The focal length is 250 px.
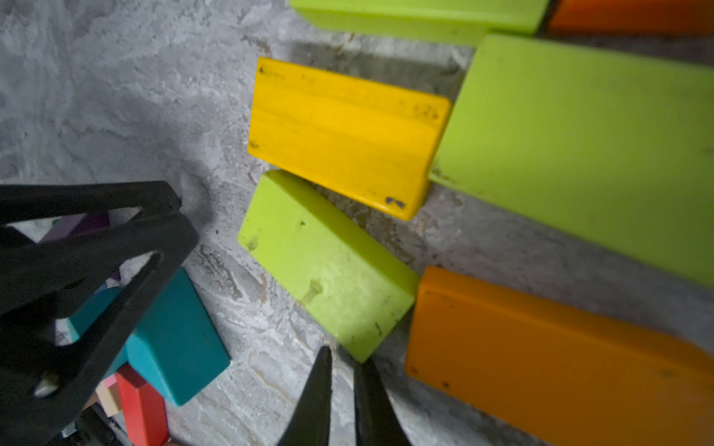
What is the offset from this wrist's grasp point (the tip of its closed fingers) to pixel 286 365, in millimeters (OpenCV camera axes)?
(-28, 13, 21)

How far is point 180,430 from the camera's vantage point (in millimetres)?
176

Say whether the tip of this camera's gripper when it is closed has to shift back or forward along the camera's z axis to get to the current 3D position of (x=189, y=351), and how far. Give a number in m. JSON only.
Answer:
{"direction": "forward", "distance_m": 0.032}

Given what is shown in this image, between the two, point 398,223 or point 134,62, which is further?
point 134,62

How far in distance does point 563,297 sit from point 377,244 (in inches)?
2.05

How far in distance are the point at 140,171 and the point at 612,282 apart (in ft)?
0.659

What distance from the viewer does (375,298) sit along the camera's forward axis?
7.3cm

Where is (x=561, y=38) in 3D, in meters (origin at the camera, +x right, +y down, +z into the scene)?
(0.049, -0.038, 0.057)

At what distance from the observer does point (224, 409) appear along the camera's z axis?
5.73 inches

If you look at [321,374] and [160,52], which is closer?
[321,374]

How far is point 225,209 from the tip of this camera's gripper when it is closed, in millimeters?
81

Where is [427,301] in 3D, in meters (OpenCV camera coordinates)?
(0.022, 0.021, 0.068)

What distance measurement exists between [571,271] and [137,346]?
6.98 inches

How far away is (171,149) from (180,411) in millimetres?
164

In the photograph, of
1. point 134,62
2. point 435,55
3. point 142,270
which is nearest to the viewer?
point 435,55

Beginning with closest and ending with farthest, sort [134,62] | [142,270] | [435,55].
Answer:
[435,55]
[142,270]
[134,62]

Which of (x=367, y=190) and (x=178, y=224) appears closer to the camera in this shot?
(x=367, y=190)

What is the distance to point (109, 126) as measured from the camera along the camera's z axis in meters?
0.146

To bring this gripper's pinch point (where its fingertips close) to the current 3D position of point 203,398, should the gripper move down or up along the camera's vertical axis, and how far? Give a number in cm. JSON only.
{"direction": "down", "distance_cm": 5.3}

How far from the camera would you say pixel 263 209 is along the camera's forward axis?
0.087 metres

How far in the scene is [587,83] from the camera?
0.047 m

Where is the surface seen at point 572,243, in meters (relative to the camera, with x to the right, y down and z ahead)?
(0.058, 0.006, 0.064)

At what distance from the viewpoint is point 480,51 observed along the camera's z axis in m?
0.053

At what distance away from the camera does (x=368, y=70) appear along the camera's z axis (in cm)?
7.7

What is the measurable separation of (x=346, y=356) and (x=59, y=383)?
0.102 m

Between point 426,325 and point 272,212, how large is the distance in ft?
0.192

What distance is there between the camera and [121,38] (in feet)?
0.417
